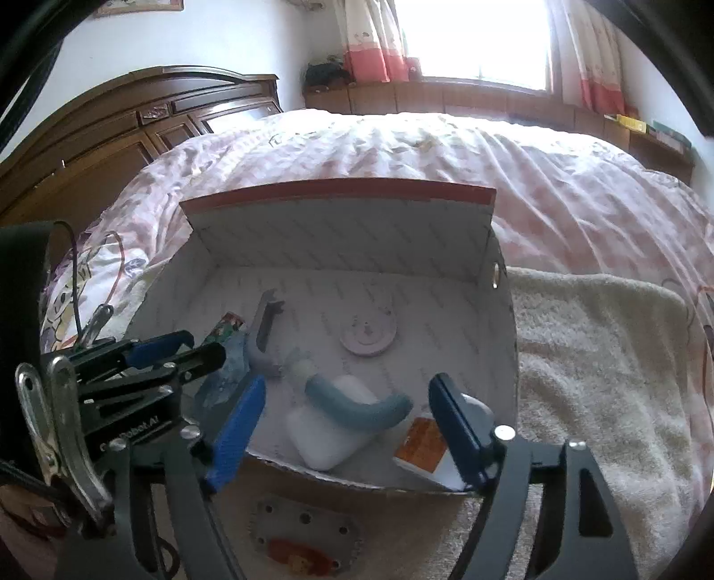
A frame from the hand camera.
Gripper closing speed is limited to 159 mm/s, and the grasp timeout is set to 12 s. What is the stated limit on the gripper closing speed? 159 mm/s
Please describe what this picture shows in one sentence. A robotic gripper is positioned before an open cardboard box holding several small items, with a bed and a bright curtained window behind it.
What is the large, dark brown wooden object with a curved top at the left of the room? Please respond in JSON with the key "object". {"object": "headboard"}
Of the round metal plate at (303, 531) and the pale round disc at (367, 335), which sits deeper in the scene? The pale round disc.
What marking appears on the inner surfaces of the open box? Repeated small diagonal grey marks
